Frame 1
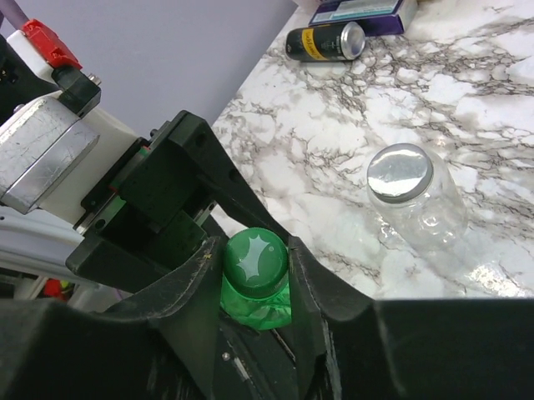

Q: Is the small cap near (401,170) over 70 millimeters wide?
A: no
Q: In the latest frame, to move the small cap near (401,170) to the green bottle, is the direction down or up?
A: down
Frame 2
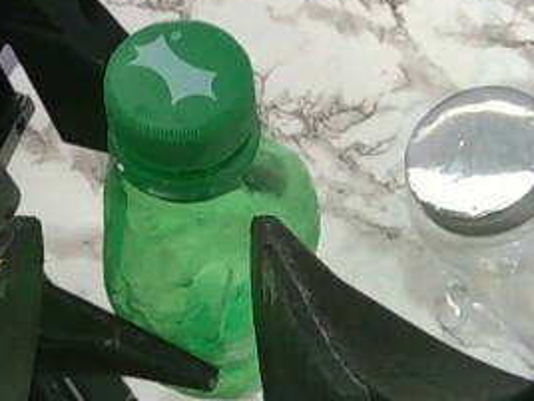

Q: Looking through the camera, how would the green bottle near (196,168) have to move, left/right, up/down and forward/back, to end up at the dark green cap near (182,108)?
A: 3 millimeters to the left / 11 millimeters up / 5 millimeters back
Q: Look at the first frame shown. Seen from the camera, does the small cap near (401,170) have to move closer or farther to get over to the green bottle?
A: closer
